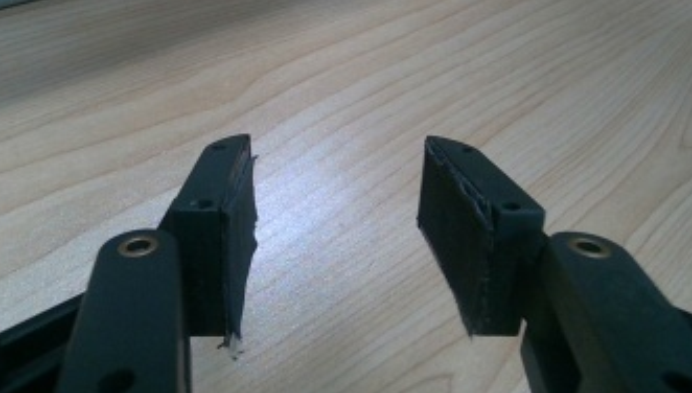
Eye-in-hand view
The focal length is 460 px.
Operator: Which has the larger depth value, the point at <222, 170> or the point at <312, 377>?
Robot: the point at <312, 377>
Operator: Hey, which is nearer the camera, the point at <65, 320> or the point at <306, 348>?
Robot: the point at <65, 320>
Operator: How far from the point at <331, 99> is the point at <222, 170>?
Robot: 10.2 centimeters
